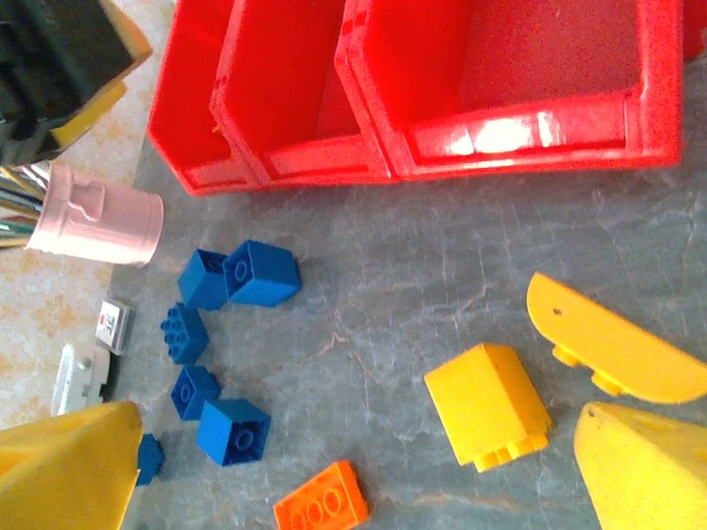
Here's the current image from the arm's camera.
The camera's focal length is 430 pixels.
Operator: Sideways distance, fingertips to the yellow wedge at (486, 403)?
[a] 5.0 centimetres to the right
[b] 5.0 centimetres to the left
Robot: a
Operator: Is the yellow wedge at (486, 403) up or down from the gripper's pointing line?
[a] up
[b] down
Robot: b
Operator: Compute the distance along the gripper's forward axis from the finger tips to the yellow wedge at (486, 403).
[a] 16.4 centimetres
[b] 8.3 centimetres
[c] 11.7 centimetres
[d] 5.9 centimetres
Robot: d
